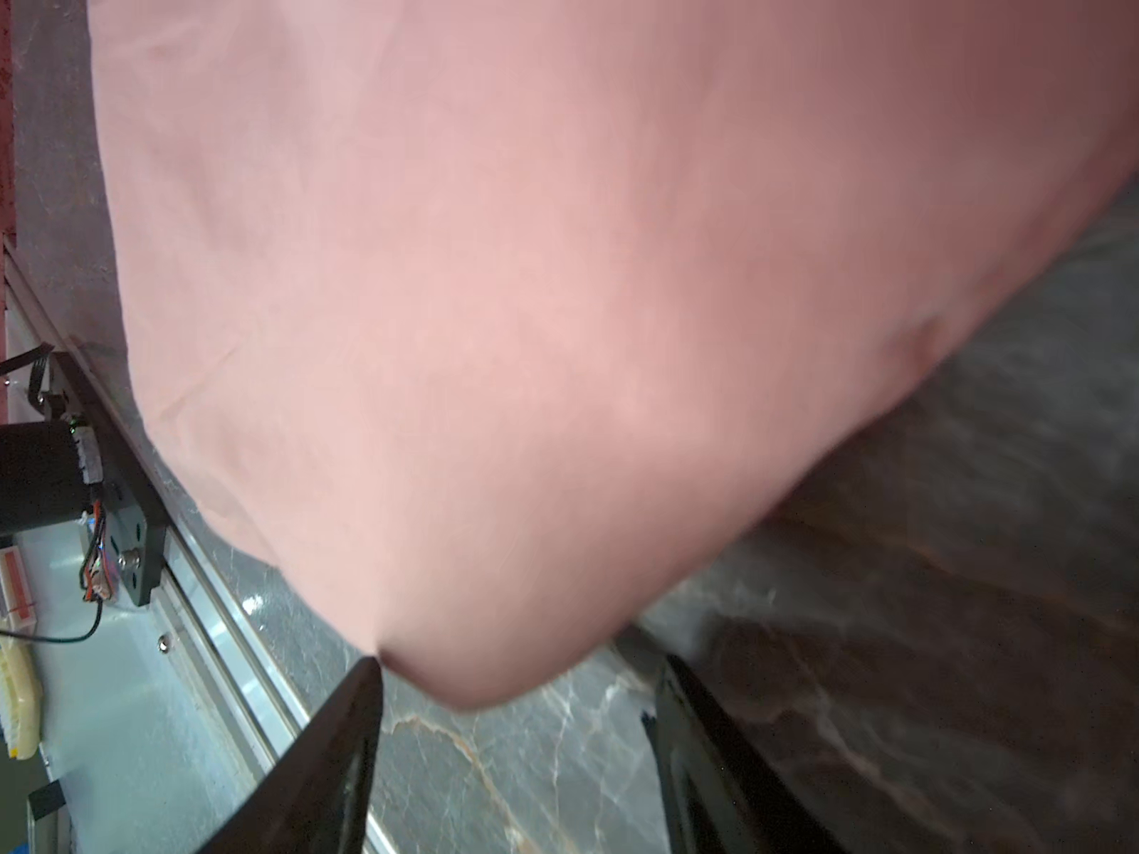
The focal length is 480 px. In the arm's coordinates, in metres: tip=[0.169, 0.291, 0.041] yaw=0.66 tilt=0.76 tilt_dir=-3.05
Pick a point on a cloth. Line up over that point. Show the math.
Cloth: pixel (384, 193)
Going straight down, the gripper lands at: (574, 631)
Error right in the picture ≈ -0.005 m
Error up in the picture ≈ 0.083 m
Picture right, in the arm's axes = (cos(yaw), sin(yaw)) = (cos(0.66), sin(0.66)) = (0.790, 0.613)
Picture up, in the arm's axes = (-sin(yaw), cos(yaw)) = (-0.613, 0.790)
Move = error right × picture right + error up × picture up = -0.005 × (0.790, 0.613) + 0.083 × (-0.613, 0.790) = (-0.055, 0.063) m
Target = tip + move = (0.169, 0.291) + (-0.055, 0.063) = (0.114, 0.354) m
Distance to move = √((-0.055)² + 0.063²) = 0.084 m
Lined up to begin with (within 0.02 m)? 0.084 ≥ 0.02, so no
